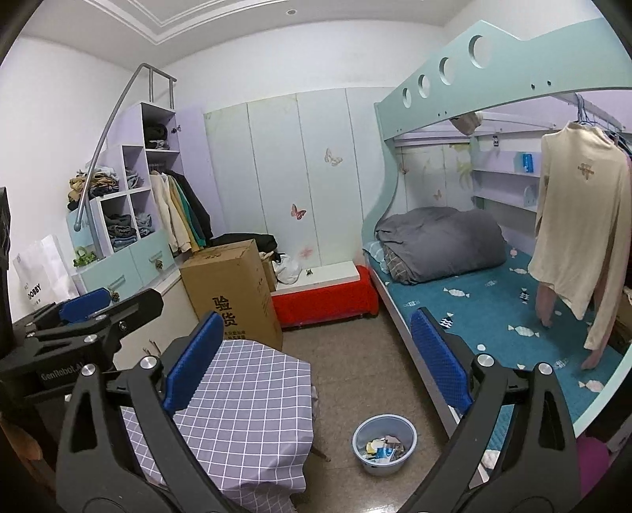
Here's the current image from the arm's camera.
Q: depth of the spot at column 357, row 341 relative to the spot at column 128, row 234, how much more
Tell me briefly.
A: My estimate is 0.61 m.
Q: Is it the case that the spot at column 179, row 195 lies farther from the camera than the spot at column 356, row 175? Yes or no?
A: No
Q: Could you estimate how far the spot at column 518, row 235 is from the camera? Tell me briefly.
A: 1.47 m.
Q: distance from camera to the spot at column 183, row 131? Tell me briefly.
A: It's about 1.62 m away.
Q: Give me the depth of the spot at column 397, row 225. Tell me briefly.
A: The camera is 1.77 m from the spot at column 397, row 225.
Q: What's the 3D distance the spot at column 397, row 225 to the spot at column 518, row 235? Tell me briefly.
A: My estimate is 1.06 m.
